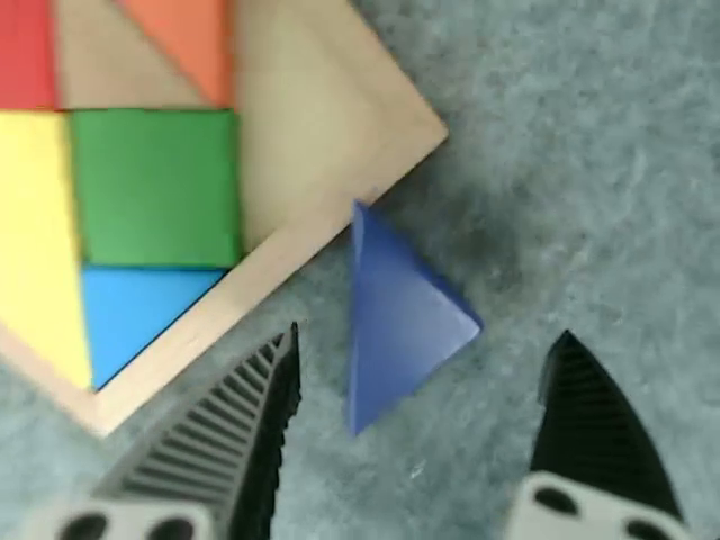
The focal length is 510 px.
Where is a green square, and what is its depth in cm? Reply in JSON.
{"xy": [156, 186], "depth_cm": 12.0}
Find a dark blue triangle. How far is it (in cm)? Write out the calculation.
Position in the image: (399, 315)
Endpoints: (351, 318), (482, 322)
Apparent size = sqrt((482 - 351)**2 + (322 - 318)**2) = 131 px
True size ~ 3.2 cm
Depth = focal length * true size / apparent size = 510 * 3.2 / 131 = 12.5 cm
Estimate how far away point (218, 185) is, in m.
0.12
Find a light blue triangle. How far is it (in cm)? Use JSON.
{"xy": [140, 315], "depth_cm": 13.3}
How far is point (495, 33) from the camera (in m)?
0.11
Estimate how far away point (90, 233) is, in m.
0.12
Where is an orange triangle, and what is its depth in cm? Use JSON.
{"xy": [186, 39], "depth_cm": 10.9}
